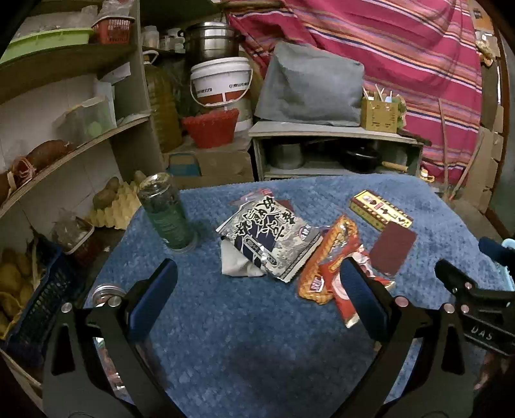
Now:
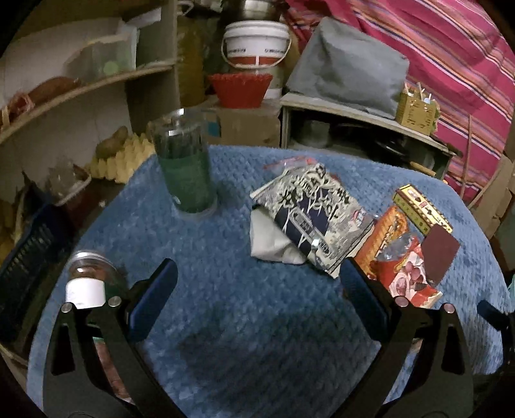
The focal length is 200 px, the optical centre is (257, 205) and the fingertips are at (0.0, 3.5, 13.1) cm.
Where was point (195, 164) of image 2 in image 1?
[172, 213]
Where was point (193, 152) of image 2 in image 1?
[170, 205]
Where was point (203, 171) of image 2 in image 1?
[180, 217]
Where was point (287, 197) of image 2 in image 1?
[241, 228]
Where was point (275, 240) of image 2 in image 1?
[237, 260]
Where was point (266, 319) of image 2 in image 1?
[236, 318]
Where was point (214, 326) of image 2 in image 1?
[200, 327]
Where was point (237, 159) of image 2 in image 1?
[211, 198]
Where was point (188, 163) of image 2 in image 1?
[167, 214]
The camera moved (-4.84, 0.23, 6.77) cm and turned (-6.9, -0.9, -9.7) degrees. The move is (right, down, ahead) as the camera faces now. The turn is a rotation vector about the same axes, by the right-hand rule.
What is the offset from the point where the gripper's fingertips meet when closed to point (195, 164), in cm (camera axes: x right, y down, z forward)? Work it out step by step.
Same point in image 1: (172, 213)
Lens distortion: too large to triangulate
Estimated depth: about 18.8 cm
Right of the camera: about -6.2 cm
Down from the camera: about -4.1 cm
From the fingertips = (right, down, depth) - fingertips = (-6.2, -4.1, 18.8) - (0.0, 3.5, 13.1) = (-6.2, -7.6, 5.7) cm
Would closing now pinch that exact spot? no
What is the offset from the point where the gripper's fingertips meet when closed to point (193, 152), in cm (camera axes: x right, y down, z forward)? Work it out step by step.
Same point in image 1: (170, 205)
Lens distortion: too large to triangulate
Estimated depth: about 17.8 cm
Right of the camera: about -6.1 cm
Down from the camera: about -5.0 cm
From the fingertips = (right, down, depth) - fingertips = (-6.1, -5.0, 17.8) - (0.0, 3.5, 13.1) = (-6.1, -8.5, 4.7) cm
Would closing now pinch that exact spot? no
